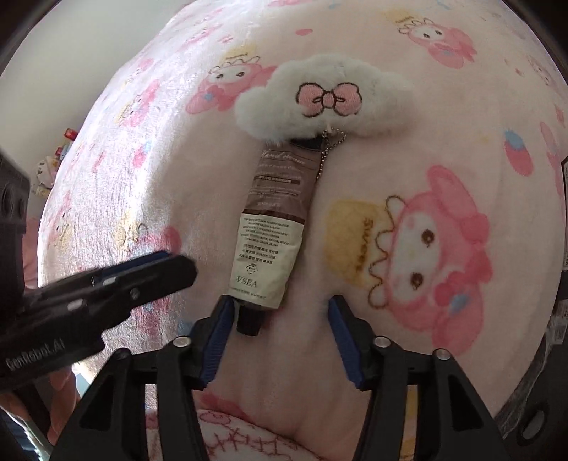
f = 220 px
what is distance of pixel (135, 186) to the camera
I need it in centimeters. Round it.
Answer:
16 cm
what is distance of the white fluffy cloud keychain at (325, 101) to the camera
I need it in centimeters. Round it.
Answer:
9 cm
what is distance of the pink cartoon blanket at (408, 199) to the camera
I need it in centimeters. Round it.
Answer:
9 cm
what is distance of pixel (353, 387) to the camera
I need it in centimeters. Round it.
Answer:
9 cm
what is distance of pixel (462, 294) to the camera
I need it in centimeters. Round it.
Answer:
7 cm
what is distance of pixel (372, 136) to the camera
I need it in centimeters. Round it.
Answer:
10 cm
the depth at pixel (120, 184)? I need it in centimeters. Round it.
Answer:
17 cm
